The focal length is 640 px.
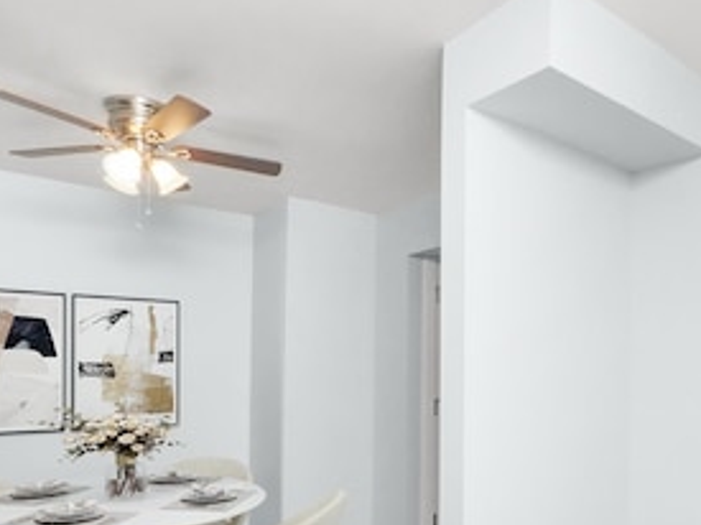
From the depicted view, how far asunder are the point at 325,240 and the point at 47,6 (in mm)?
2280

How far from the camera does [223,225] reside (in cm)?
477

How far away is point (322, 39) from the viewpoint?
2480 mm

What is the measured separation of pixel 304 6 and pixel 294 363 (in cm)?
245

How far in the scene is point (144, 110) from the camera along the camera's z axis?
3.07 m

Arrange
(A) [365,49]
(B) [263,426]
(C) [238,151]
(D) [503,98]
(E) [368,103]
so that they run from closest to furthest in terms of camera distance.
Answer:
1. (D) [503,98]
2. (A) [365,49]
3. (E) [368,103]
4. (C) [238,151]
5. (B) [263,426]

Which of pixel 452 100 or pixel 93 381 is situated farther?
pixel 93 381

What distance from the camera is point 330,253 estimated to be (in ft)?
14.8

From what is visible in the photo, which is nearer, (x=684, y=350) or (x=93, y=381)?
(x=684, y=350)

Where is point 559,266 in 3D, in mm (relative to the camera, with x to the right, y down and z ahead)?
(801, 11, 2329)

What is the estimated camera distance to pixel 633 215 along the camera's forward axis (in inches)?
103

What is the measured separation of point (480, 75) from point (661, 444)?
1590mm

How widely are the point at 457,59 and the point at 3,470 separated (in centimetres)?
338

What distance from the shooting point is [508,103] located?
7.07 ft

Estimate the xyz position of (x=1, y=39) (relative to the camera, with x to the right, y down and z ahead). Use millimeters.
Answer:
(-1130, -724, 2703)

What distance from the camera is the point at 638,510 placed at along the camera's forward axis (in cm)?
238

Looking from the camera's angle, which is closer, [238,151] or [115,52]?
[115,52]

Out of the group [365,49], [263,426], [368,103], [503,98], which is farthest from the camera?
[263,426]

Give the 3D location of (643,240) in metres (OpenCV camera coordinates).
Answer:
(1.25, -0.10, 2.55)

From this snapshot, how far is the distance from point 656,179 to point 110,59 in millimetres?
2153

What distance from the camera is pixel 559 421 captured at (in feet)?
7.36

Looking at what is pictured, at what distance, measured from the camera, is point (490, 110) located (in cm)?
222

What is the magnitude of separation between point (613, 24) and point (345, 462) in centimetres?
321
